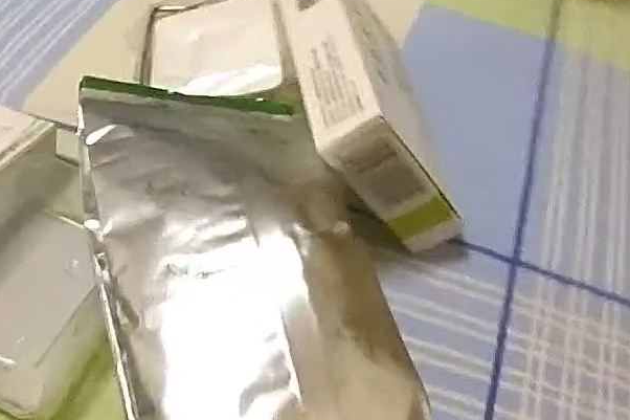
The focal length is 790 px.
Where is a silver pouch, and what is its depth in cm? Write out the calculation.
Location: (256, 344)
Opposite edges: (117, 378), (395, 322)
Size in the image = √((395 − 117)² + (378 − 322)²) = 284 px
Real size ≈ 8.0 cm
Depth = focal length × real size ÷ size in the image = 790 × 8.0 ÷ 284 = 22.3 cm
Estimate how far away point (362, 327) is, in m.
0.215
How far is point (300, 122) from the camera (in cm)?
27.5
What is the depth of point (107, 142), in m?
0.251
